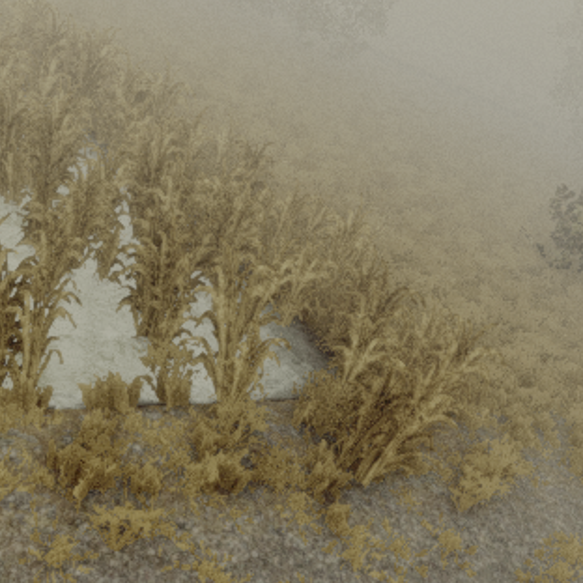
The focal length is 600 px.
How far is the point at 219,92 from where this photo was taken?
19281 millimetres

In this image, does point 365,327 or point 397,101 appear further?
point 397,101

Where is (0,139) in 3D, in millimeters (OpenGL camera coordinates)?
(-4424, 2317, -8885)

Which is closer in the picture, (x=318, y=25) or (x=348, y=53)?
(x=318, y=25)

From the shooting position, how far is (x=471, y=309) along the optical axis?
1208 centimetres

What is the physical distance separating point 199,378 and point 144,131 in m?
4.67

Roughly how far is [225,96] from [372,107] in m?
12.3

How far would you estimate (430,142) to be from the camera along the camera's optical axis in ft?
90.5

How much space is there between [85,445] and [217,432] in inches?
67.5

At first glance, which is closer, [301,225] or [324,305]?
[324,305]

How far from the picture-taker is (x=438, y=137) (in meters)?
28.5

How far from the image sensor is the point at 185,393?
279 inches

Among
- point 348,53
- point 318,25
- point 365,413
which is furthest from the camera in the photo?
point 348,53

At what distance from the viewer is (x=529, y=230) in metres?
19.8

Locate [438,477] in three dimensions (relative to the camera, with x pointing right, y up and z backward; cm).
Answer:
(186, -237, -774)

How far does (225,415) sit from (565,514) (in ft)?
16.6

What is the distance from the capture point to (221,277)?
7.23 meters

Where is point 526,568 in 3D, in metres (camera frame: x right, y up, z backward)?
(2.69, -3.19, -7.03)

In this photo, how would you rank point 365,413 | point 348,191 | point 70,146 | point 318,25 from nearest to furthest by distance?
point 365,413, point 70,146, point 348,191, point 318,25

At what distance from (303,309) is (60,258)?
14.0ft

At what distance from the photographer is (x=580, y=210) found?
1688 centimetres
